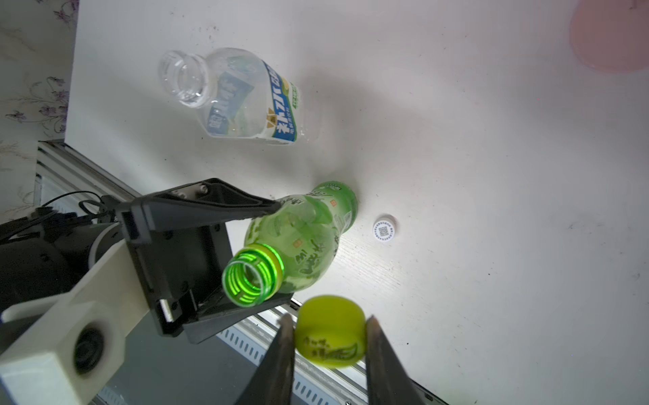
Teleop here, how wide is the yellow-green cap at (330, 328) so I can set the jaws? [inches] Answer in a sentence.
The width across the yellow-green cap at (330, 328) works out to 1.0 inches.
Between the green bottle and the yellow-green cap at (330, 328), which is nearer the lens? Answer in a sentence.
When the yellow-green cap at (330, 328) and the green bottle are compared by distance to the camera, the closer is the yellow-green cap.
